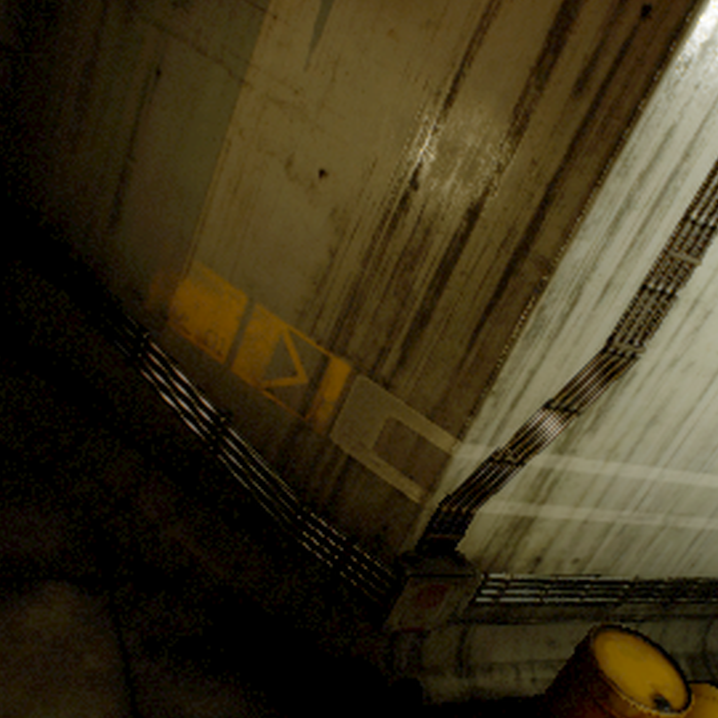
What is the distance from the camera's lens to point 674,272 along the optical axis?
16.5ft

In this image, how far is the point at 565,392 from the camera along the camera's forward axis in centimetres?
525

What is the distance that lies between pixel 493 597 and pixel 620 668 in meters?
1.16

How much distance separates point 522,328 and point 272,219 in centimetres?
181

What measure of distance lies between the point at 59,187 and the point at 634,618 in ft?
19.2

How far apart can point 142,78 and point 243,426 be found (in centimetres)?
242

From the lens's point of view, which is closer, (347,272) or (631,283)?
(631,283)

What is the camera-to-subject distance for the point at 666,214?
15.7 feet

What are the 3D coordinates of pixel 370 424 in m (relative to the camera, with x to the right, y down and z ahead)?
(0.09, 0.44, 5.53)

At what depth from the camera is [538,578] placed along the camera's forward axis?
20.7 feet

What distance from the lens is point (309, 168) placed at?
542 centimetres

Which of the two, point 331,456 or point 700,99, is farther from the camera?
point 331,456

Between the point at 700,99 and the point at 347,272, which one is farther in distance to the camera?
the point at 347,272

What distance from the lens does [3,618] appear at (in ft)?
17.5

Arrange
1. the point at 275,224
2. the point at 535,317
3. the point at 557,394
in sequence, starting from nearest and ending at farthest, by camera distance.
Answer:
1. the point at 535,317
2. the point at 557,394
3. the point at 275,224

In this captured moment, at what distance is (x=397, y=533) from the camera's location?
5575mm

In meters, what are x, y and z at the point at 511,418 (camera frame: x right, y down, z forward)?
(0.97, 0.39, 5.26)

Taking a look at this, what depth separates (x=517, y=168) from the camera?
15.6 ft

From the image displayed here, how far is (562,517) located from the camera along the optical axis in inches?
237

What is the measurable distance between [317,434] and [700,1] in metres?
3.35

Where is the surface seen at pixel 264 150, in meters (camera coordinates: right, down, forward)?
(-0.57, -1.29, 5.56)

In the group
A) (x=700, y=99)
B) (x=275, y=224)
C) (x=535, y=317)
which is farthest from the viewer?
(x=275, y=224)

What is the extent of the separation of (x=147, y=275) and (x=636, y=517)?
4.07 meters
